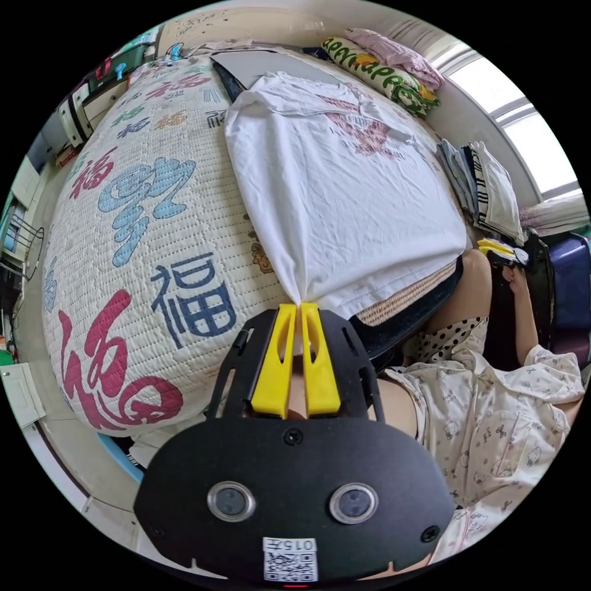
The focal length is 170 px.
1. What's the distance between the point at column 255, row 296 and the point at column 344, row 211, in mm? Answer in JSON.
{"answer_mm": 195}
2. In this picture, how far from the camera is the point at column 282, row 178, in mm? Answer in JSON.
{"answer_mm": 229}
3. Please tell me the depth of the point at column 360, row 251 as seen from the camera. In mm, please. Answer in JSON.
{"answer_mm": 256}
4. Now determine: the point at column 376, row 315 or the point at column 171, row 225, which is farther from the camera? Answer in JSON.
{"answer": "point at column 376, row 315"}
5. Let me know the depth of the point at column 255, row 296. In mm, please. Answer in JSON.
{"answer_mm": 206}
